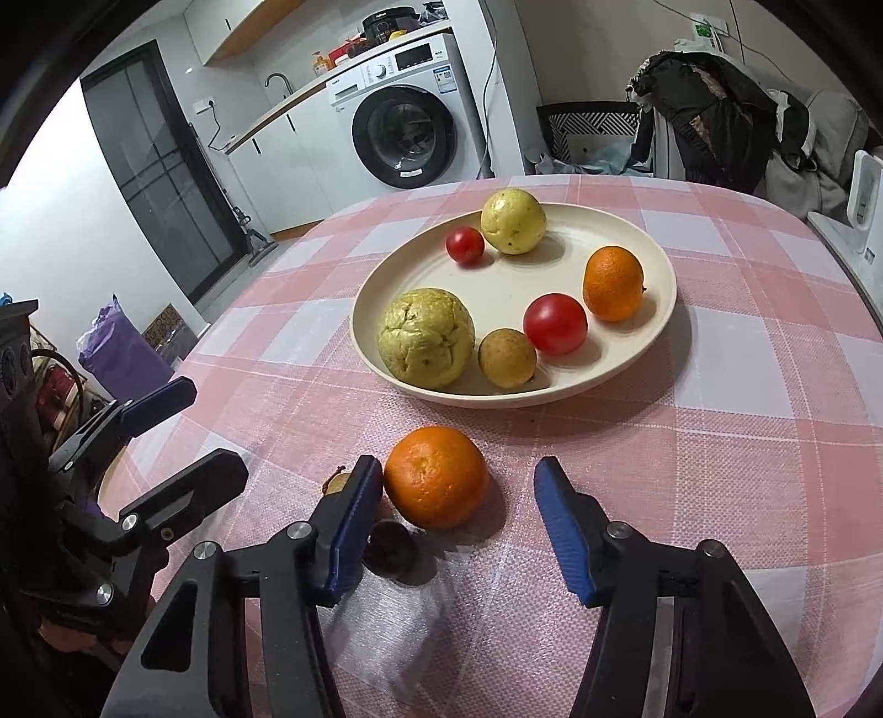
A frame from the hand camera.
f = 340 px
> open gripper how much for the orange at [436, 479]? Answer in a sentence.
A gripper closing on the orange at [436, 479] needs an opening of about 1.5 inches.
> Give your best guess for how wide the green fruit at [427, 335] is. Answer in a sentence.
From the image, the width of the green fruit at [427, 335] is estimated at 1.6 inches.
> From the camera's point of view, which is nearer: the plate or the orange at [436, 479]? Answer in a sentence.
The plate and the orange at [436, 479] differ in depth, and the closer of them is the orange.
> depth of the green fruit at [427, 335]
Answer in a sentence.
From the lens, the green fruit at [427, 335] is about 5.4 inches away.
